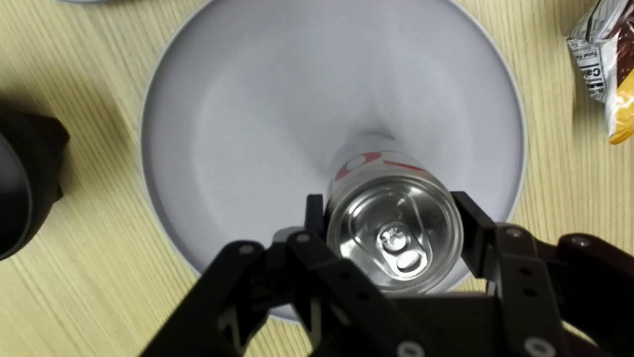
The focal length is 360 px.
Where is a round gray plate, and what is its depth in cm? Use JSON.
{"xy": [287, 75], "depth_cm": 24.2}
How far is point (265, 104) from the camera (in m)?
0.249
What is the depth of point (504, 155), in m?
0.246
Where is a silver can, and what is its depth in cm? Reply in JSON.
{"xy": [395, 223], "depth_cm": 14.6}
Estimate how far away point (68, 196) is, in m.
0.286
